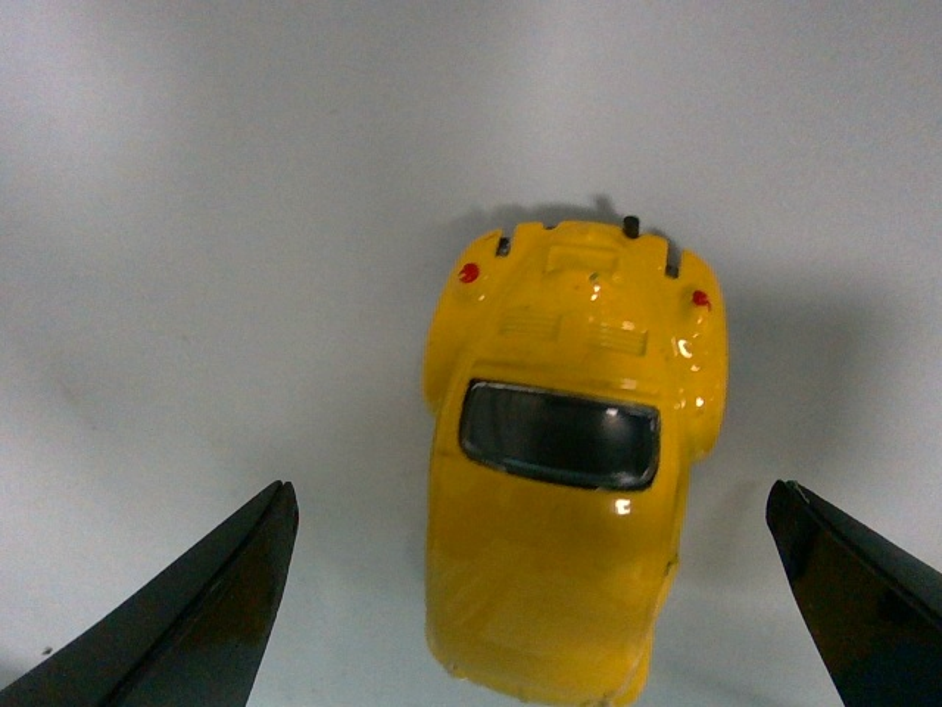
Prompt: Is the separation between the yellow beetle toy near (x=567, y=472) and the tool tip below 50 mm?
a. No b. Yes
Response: b

